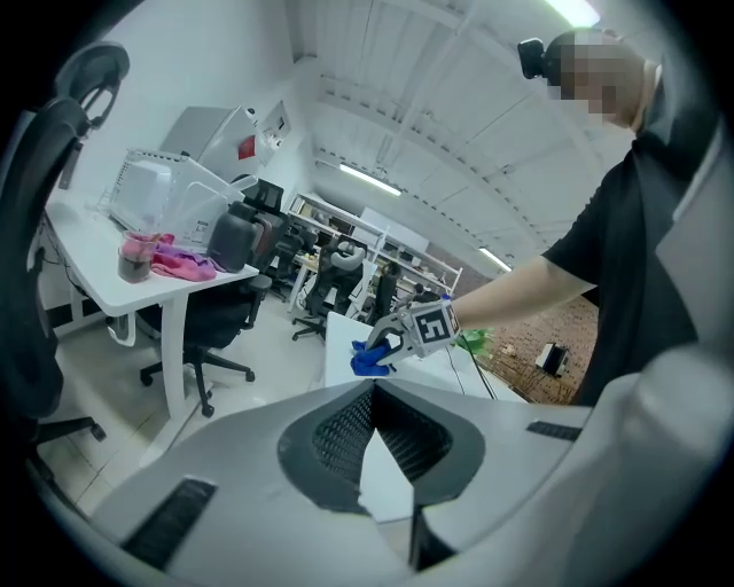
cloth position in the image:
[368, 360]
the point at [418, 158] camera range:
227 cm
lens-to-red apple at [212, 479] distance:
No red apple in this image
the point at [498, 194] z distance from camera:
205 cm
